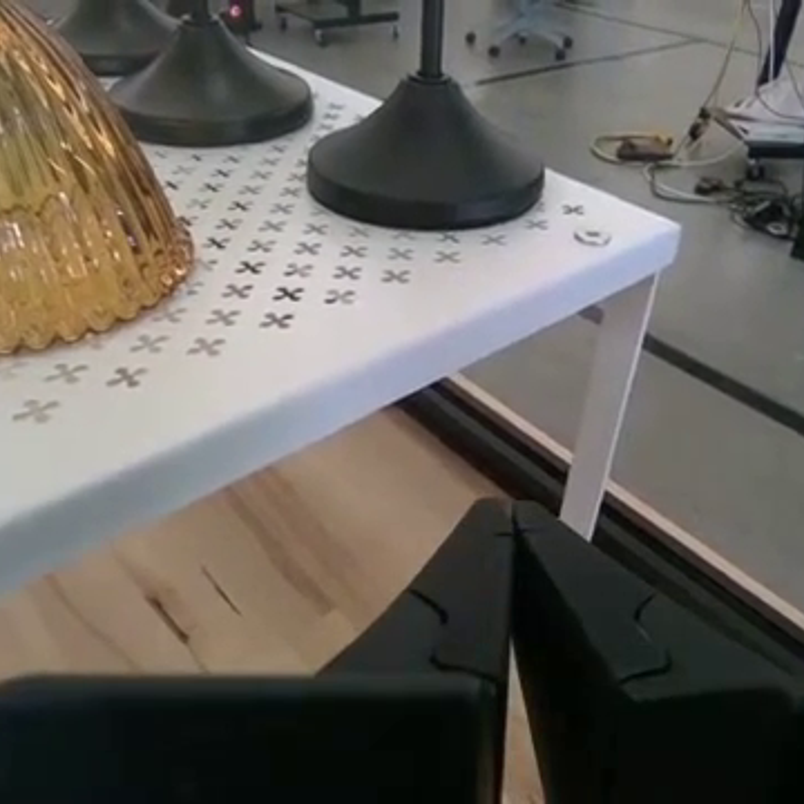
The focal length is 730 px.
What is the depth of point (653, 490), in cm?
152.5
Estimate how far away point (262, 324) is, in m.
0.150
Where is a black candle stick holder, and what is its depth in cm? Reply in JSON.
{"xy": [423, 168], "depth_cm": 18.9}
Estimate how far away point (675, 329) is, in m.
2.034
